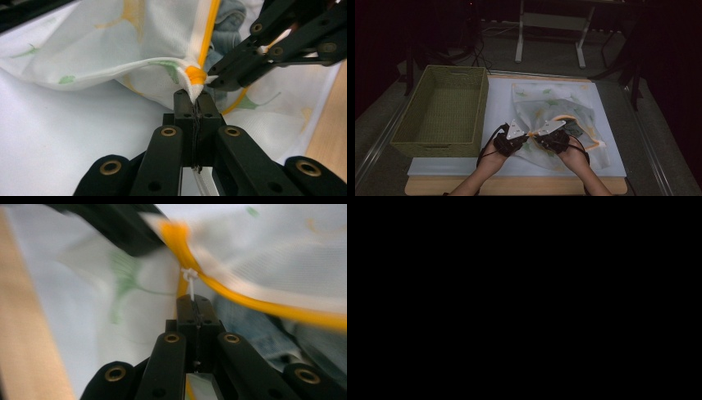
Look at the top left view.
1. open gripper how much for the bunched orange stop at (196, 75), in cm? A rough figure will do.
1 cm.
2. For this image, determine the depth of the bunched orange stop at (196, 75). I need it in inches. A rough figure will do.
4 in.
